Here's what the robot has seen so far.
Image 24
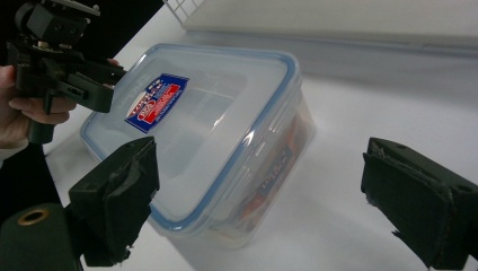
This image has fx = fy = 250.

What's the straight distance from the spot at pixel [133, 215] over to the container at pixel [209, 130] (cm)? 8.0 cm
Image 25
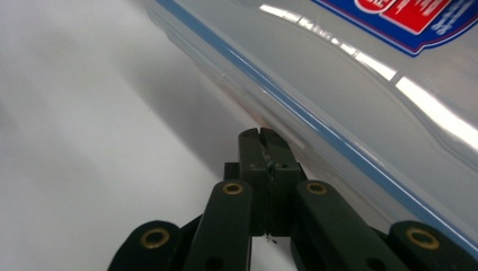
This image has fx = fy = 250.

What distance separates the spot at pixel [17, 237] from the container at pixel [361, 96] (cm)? 21.4 cm
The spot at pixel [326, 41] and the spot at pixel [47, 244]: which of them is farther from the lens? The spot at pixel [326, 41]
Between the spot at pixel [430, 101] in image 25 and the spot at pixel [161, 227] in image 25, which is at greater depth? The spot at pixel [430, 101] in image 25
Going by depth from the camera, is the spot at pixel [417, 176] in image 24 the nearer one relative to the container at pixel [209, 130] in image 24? Yes
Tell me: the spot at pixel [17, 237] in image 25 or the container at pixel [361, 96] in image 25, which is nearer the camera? The spot at pixel [17, 237] in image 25
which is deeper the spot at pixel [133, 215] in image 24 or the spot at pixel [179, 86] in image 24 The spot at pixel [179, 86] in image 24
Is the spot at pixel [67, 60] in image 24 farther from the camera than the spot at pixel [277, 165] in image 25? Yes
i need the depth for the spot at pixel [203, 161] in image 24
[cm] 13.6 cm
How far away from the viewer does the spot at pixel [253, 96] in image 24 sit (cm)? 14.6 cm
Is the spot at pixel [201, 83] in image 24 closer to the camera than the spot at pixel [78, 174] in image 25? No
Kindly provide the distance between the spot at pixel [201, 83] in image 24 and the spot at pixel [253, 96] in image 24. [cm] 4.9 cm
